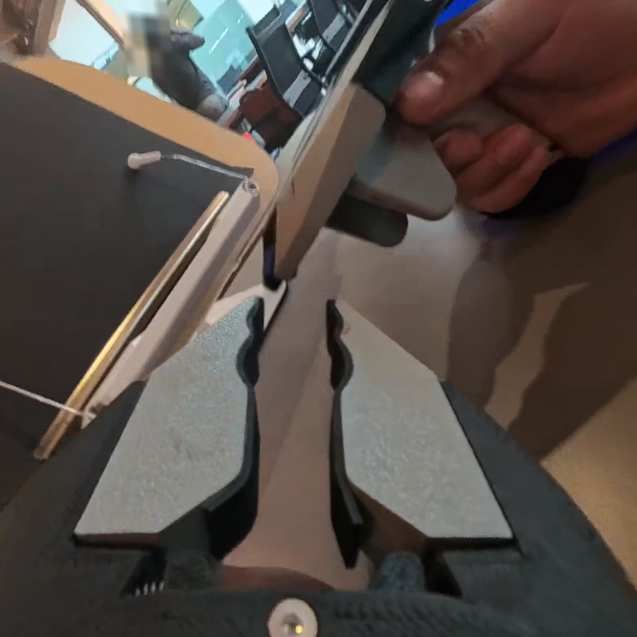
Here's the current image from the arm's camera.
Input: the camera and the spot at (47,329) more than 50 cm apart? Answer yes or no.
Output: no
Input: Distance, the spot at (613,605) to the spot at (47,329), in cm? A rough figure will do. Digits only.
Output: 26
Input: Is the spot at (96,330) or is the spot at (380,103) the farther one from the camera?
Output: spot at (96,330)
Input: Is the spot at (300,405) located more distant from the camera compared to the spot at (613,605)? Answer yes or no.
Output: yes
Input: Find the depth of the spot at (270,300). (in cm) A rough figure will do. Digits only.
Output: 38
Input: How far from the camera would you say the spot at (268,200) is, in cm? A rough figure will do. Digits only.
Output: 33
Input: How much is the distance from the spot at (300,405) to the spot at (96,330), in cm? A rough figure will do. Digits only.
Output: 13
